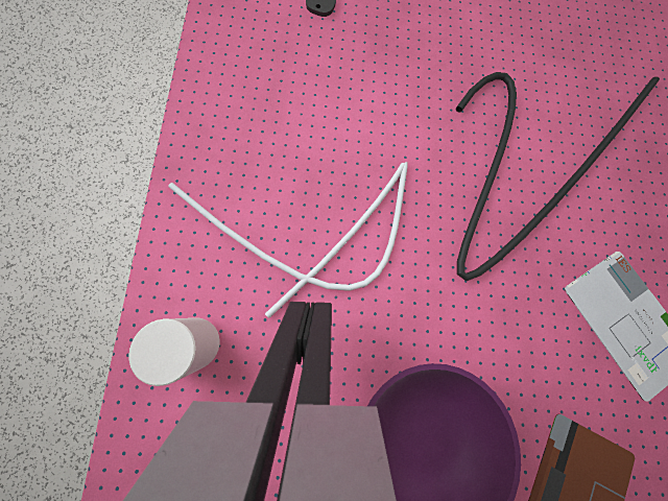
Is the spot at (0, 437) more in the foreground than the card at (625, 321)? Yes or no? No.
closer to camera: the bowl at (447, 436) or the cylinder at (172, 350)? Pretty sure it's the cylinder.
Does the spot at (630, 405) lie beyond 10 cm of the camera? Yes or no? Yes.
